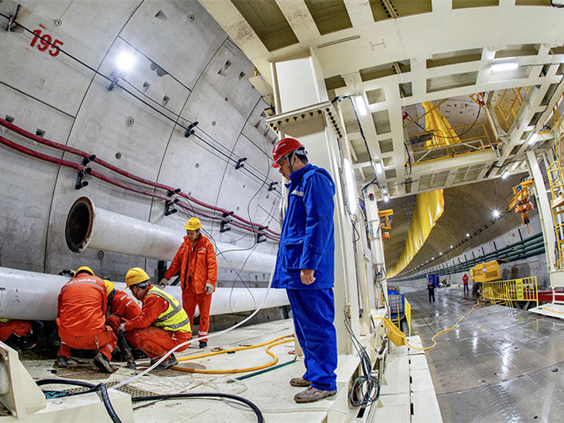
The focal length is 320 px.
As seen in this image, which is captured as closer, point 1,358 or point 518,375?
point 1,358

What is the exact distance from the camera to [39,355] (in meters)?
3.44

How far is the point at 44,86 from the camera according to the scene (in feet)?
12.6

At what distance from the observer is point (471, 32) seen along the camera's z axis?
4.27 meters

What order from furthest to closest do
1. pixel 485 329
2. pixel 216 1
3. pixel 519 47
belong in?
pixel 485 329 → pixel 519 47 → pixel 216 1

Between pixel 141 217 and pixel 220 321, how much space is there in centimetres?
256

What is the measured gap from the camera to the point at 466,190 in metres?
14.7

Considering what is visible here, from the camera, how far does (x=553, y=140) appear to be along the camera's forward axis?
8.39m

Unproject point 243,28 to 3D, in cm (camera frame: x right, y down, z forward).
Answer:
(-45, -211, 373)

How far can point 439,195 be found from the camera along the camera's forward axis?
38.0 feet

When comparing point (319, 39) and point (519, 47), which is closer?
point (319, 39)

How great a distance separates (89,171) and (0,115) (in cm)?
104

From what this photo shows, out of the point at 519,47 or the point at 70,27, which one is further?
the point at 519,47

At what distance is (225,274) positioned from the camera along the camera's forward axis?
6772 mm

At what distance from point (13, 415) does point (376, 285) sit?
26.6ft

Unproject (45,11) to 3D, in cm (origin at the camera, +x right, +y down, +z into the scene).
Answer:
(-258, -218, 358)

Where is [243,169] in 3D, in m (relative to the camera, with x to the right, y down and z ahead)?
(-0.86, -0.93, 7.14)

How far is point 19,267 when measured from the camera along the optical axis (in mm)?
3728

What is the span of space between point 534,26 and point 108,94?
5.94m

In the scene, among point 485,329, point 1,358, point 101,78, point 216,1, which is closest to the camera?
point 1,358

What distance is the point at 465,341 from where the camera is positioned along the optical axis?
5.76 metres

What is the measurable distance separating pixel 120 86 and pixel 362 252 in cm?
407

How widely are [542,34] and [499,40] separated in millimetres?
702
